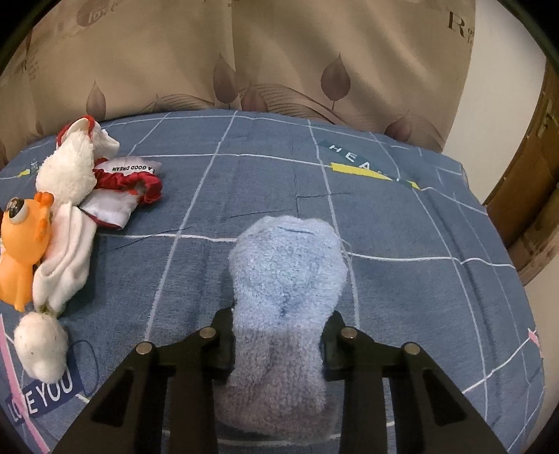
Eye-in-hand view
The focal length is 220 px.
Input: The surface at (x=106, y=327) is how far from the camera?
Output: Roughly 9 cm from the viewpoint.
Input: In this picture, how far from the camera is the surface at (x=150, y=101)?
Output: Maybe 28 cm.
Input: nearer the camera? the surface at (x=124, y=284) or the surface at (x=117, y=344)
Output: Looks like the surface at (x=117, y=344).
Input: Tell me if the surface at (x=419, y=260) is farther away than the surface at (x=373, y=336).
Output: yes
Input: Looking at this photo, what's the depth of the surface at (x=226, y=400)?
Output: The surface at (x=226, y=400) sits about 7 cm away.
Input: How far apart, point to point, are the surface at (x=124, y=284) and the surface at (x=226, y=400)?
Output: Looks like 10 cm.
